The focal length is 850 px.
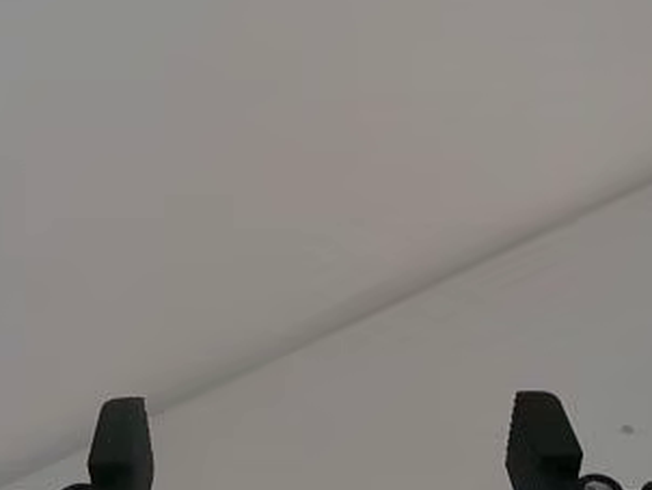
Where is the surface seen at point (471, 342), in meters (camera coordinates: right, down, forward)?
(0.067, 0.045, 0.392)

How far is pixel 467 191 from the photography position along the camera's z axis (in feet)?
1.607

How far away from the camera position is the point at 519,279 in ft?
1.448

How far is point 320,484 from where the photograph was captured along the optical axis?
0.313 metres

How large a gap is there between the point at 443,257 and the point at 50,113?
24.2 centimetres

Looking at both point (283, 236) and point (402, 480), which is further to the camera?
point (283, 236)

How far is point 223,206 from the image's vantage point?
0.403m

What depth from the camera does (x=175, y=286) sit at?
0.402 meters

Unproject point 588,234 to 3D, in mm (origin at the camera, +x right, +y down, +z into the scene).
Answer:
(146, -5, 480)

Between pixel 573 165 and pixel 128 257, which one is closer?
pixel 128 257

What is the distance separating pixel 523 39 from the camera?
0.476 metres

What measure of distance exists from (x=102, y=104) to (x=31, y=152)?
3.5 centimetres

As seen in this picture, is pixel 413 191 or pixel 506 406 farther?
pixel 413 191

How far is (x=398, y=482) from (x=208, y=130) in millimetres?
177

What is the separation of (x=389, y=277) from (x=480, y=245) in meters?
0.068

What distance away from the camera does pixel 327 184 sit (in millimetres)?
433

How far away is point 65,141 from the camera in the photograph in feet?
1.147

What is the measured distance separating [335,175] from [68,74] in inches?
5.76

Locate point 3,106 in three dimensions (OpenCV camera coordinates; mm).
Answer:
(-125, -53, 331)

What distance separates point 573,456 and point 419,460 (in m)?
0.185

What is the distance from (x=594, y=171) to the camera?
0.544 metres
